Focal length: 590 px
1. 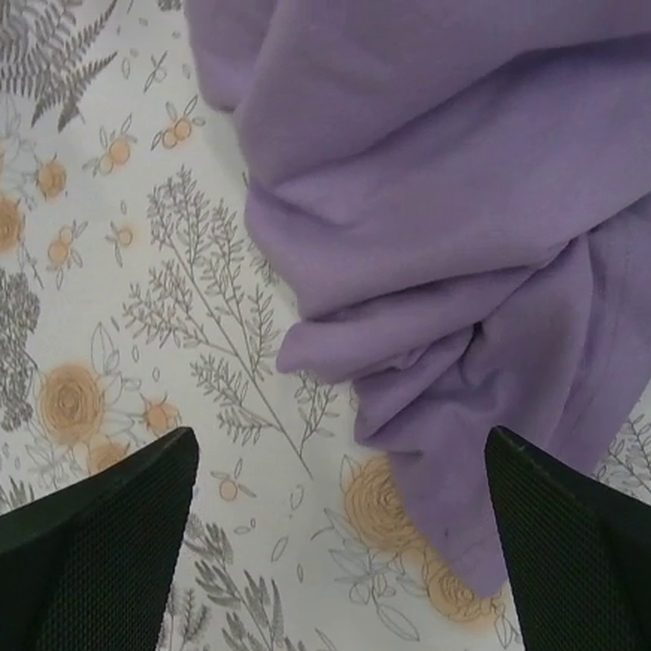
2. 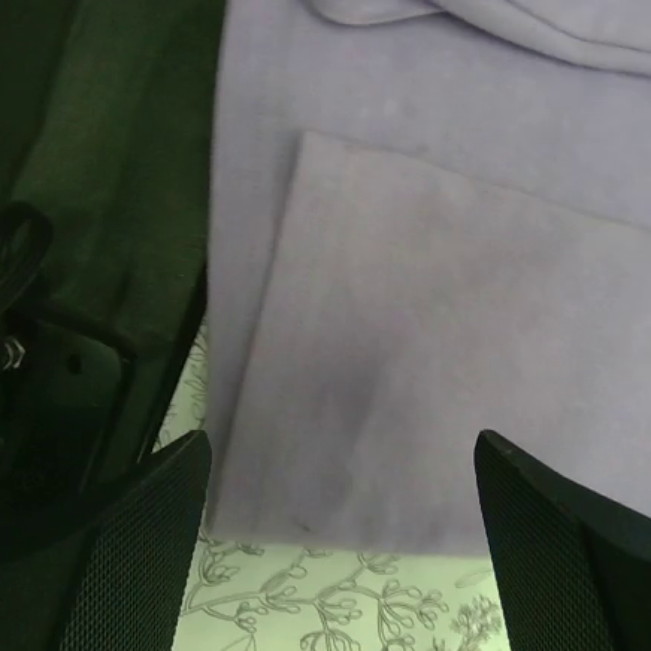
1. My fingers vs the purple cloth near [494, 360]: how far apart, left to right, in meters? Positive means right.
+0.051
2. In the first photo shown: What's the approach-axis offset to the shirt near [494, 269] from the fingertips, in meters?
0.055
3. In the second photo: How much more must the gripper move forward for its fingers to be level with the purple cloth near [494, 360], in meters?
0.047
